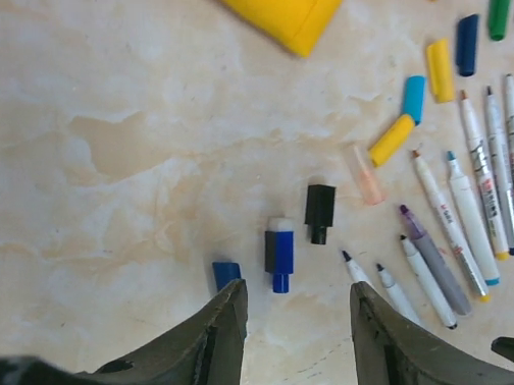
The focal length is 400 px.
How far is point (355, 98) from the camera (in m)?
0.243
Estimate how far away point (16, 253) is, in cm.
16.1
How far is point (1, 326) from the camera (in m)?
0.159
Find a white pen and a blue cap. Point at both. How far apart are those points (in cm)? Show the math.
White pen: pixel (474, 138), depth ~ 29.1 cm
Blue cap: pixel (413, 92), depth ~ 25.7 cm
Gap across the image ~ 5.9 cm
Depth gap = 29.1 - 25.7 = 3.4 cm
Total distance = sqrt(gap across the image**2 + depth gap**2) = sqrt(5.9**2 + 3.4**2) = 6.8 cm
